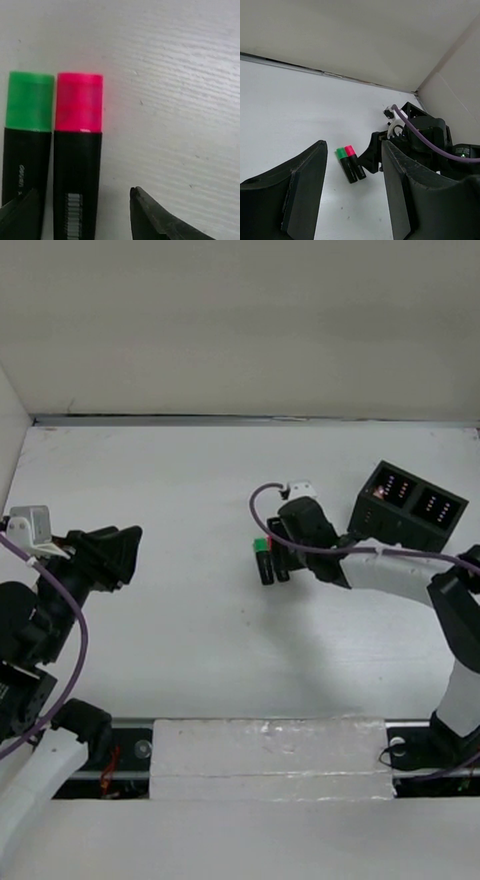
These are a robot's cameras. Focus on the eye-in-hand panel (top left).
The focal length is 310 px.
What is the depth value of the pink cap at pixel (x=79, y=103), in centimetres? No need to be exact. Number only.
16

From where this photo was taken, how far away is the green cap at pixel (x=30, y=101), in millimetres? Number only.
168

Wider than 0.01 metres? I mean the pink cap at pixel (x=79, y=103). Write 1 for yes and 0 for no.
1

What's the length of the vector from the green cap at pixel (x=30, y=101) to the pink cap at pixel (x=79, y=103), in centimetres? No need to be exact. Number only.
3

